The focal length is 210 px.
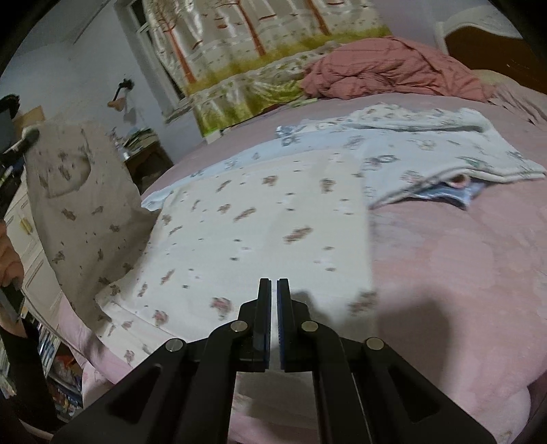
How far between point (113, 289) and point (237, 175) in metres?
0.246

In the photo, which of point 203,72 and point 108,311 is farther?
point 203,72

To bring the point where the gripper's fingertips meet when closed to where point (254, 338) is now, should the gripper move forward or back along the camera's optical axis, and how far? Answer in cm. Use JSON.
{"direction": "back", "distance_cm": 5.1}

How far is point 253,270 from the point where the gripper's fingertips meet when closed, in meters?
0.048

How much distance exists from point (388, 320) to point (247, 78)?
57.11 inches

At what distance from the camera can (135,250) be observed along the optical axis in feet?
0.954

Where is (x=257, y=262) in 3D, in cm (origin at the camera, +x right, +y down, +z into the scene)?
(-1.4, 2.7, 17.8)

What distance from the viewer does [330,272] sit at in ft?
0.496

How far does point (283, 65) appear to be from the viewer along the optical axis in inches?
39.55

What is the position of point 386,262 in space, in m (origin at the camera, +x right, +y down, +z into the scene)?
(0.089, 0.024, 0.147)

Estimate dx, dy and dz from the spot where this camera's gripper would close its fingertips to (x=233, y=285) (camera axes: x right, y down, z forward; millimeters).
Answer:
(-35, 8, 40)

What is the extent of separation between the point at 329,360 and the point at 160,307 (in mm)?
178

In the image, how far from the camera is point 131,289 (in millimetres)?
222

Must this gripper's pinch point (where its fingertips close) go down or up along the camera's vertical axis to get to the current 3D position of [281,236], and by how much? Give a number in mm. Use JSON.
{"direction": "up", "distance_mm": 31}

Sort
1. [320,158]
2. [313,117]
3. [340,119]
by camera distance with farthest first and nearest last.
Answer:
[313,117] → [340,119] → [320,158]

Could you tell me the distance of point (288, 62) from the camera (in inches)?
38.82

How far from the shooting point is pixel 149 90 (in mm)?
1192

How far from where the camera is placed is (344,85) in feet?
2.570

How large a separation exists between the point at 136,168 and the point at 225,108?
2.555ft

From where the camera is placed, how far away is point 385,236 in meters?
0.166

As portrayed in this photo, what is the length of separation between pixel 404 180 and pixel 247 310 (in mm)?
189

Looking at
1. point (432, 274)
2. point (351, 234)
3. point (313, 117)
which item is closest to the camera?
point (432, 274)

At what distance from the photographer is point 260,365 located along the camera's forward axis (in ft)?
0.225

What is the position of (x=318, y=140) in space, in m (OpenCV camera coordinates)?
(0.089, -0.182, 0.390)

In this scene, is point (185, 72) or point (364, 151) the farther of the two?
point (185, 72)

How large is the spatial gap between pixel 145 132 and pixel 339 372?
1.909 meters

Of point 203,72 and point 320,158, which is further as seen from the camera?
point 203,72
